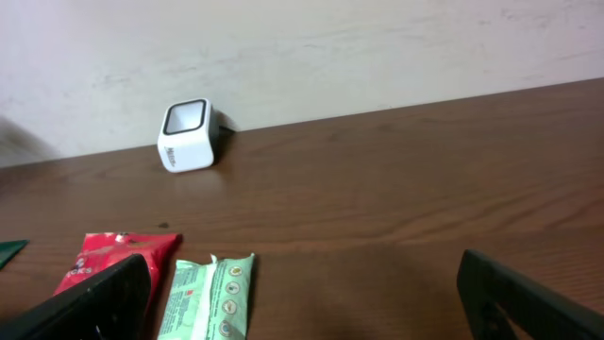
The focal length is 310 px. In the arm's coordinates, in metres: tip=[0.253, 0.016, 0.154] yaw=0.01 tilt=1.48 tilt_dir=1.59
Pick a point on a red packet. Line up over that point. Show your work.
Red packet: at (108, 246)
Spot straight below the gripper: below the picture
Error right in the picture ~ -0.245 m
Error up in the picture ~ 0.187 m
Picture right, in the arm's axes = (cos(yaw), sin(yaw)) = (cos(0.01), sin(0.01)) = (1.000, 0.010)
Picture up, in the arm's axes = (-sin(yaw), cos(yaw)) = (-0.010, 1.000)
Move = error right * picture right + error up * picture up = -0.245 * (1.000, 0.010) + 0.187 * (-0.010, 1.000) = (-0.247, 0.185) m
Target = tip + move = (0.253, 0.016) + (-0.247, 0.185) = (0.006, 0.201) m
Length of the move = sqrt((-0.247)**2 + 0.185**2) = 0.309 m
Lined up already (within 0.02 m)? 0.309 >= 0.02, so no
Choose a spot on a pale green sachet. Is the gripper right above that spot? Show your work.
Pale green sachet: at (206, 307)
Spot straight below the gripper: below the picture
Error right in the picture ~ -0.105 m
Error up in the picture ~ 0.097 m
Picture right, in the arm's axes = (cos(yaw), sin(yaw)) = (cos(0.01), sin(0.01)) = (1.000, 0.010)
Picture up, in the arm's axes = (-sin(yaw), cos(yaw)) = (-0.010, 1.000)
Move = error right * picture right + error up * picture up = -0.105 * (1.000, 0.010) + 0.097 * (-0.010, 1.000) = (-0.106, 0.096) m
Target = tip + move = (0.253, 0.016) + (-0.106, 0.096) = (0.147, 0.112) m
Length of the move = sqrt((-0.106)**2 + 0.096**2) = 0.143 m
Lined up (within 0.02 m)? 0.143 >= 0.02, so no
